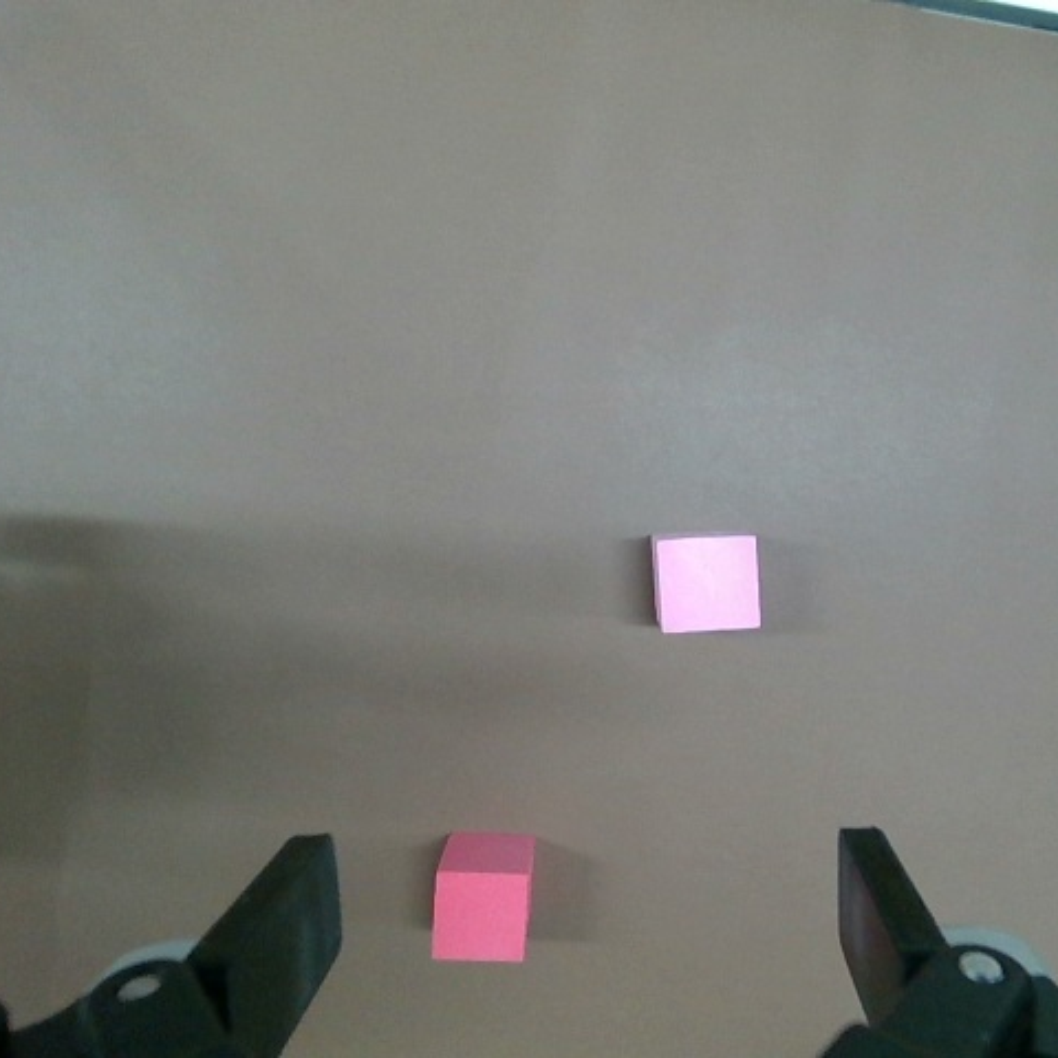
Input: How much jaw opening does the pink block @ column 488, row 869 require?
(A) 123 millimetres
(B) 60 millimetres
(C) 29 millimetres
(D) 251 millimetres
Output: B
